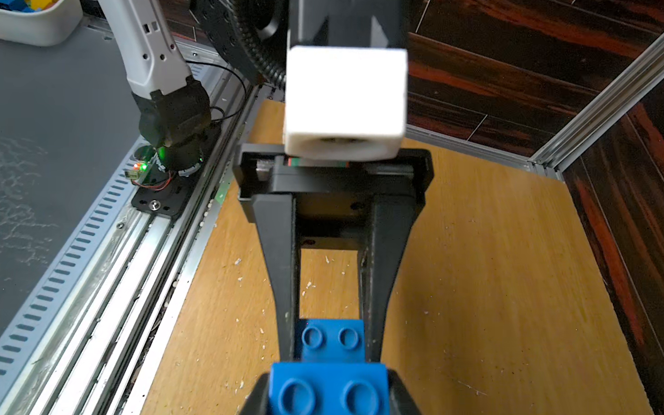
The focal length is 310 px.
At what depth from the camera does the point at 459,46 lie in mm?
608

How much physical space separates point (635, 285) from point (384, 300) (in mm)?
630

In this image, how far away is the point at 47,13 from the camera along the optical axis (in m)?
0.531

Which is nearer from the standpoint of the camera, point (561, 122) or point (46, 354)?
point (46, 354)

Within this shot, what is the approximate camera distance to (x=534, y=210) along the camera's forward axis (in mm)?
636

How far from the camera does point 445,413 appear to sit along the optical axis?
0.396 metres

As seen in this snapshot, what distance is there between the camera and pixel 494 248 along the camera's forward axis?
22.08 inches

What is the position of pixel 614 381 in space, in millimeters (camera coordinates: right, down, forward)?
(420, 244, 473)

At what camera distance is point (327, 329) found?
102mm

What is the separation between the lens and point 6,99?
0.492m

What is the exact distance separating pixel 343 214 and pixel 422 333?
35.2 centimetres

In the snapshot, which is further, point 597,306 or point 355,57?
point 597,306

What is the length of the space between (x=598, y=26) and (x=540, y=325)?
48.4 cm

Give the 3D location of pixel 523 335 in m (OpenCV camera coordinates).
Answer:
(0.292, 0.183, 0.481)

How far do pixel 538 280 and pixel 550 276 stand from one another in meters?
0.028

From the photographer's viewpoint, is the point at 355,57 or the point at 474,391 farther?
the point at 474,391

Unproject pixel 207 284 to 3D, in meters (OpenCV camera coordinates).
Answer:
(-0.173, 0.099, 0.415)

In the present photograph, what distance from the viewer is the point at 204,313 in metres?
0.394

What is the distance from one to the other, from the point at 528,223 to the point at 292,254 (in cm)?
61.7

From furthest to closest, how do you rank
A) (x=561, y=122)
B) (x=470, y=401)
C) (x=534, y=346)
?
(x=561, y=122), (x=534, y=346), (x=470, y=401)

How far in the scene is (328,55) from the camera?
0.074 meters

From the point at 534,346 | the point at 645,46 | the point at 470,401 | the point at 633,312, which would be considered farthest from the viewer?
the point at 645,46

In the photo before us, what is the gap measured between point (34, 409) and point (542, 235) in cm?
78.5
